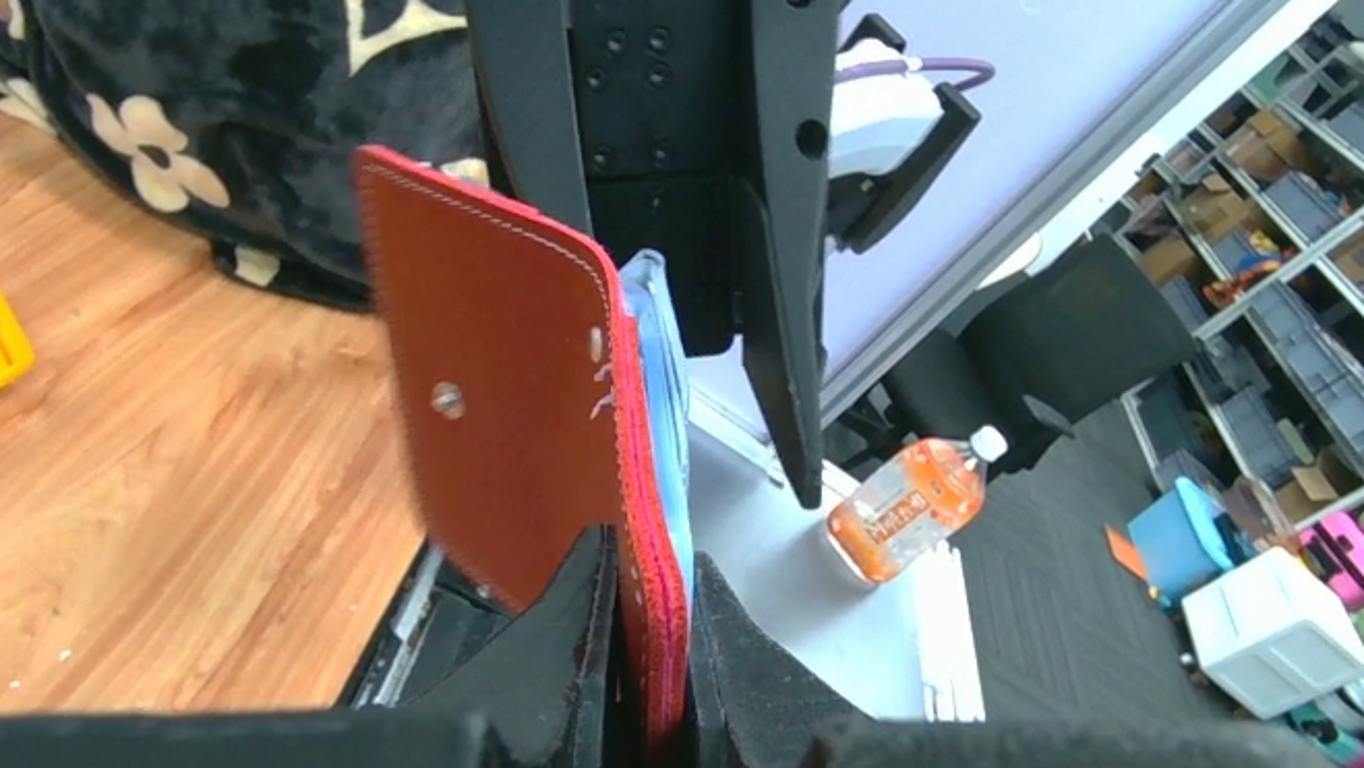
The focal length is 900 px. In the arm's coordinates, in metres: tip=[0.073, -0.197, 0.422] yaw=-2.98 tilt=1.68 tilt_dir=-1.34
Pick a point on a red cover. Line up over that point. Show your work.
Red cover: pixel (512, 334)
Going straight down, the gripper lands: below the image
Offset right in the image ≈ -0.032 m
Offset up in the image ≈ 0.036 m
Image right, in the arm's axes = (cos(yaw), sin(yaw)) = (cos(-2.98), sin(-2.98)) = (-0.987, -0.161)
Image up, in the arm's axes = (-sin(yaw), cos(yaw)) = (0.161, -0.987)
Move = offset right × image right + offset up × image up = -0.032 × (-0.987, -0.161) + 0.036 × (0.161, -0.987) = (0.037, -0.030) m
Goal = tip + move = (0.073, -0.197) + (0.037, -0.030) = (0.110, -0.227) m
Distance to move = √(0.037² + (-0.030)²) = 0.048 m
Lined up before the move (within 0.02 m)? 0.048 ≥ 0.02, so no
